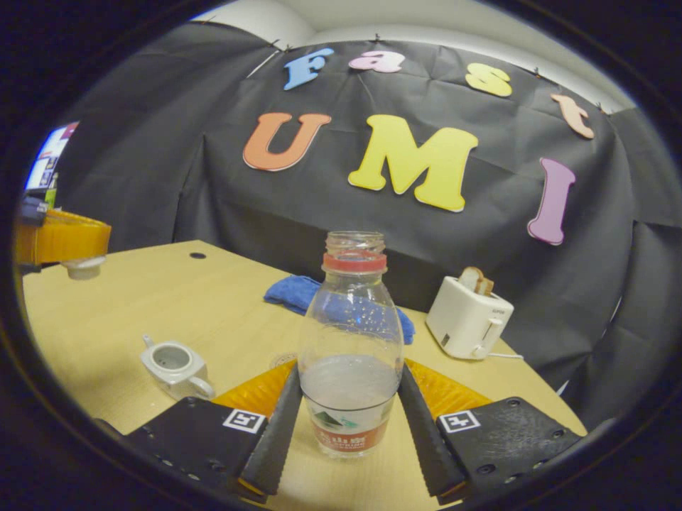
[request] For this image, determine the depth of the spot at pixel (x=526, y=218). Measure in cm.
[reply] about 49.4 cm
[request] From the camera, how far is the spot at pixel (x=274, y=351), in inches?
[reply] about 12.9 in
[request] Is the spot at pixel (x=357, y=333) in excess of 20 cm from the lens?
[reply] no
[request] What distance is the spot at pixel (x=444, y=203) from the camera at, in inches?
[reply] about 23.6 in
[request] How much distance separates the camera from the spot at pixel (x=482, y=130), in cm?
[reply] about 53.1 cm
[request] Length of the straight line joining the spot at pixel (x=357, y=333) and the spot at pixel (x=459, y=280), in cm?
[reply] about 54.3 cm
